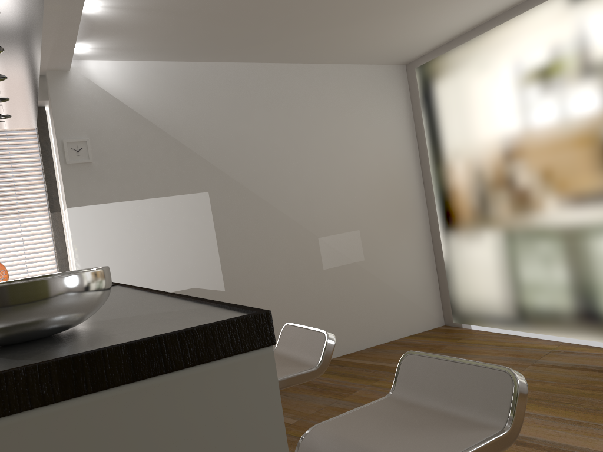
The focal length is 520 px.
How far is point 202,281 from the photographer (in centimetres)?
430

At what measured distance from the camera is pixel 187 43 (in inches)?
156

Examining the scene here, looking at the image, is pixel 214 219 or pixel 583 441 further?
pixel 214 219

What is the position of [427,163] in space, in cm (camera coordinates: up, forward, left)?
(64, 537, -129)

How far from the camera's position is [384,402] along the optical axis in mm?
1438

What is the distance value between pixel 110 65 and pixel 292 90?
1593mm

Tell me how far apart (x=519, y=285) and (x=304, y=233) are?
6.33 ft

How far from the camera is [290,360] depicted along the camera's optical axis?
2040mm

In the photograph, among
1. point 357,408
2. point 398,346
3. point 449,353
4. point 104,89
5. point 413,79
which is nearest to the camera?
point 357,408

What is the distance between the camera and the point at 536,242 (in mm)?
4318

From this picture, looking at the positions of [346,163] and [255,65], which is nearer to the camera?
[255,65]

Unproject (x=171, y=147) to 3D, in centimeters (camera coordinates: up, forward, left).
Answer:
(64, 425, 106)

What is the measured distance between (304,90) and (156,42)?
150 cm

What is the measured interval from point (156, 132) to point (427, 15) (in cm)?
235

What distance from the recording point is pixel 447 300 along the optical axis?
17.6 feet

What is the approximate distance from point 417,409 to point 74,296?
0.91 meters

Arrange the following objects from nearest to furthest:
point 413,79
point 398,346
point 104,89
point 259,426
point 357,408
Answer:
point 259,426
point 357,408
point 104,89
point 398,346
point 413,79

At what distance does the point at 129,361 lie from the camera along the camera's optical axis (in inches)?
27.8

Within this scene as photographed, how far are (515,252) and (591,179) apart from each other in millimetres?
933

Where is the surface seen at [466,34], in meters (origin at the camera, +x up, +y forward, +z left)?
(1.73, 4.70, -1.49)

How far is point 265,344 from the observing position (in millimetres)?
798

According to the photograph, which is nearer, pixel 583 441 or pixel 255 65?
pixel 583 441

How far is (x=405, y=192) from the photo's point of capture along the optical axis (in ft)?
17.5
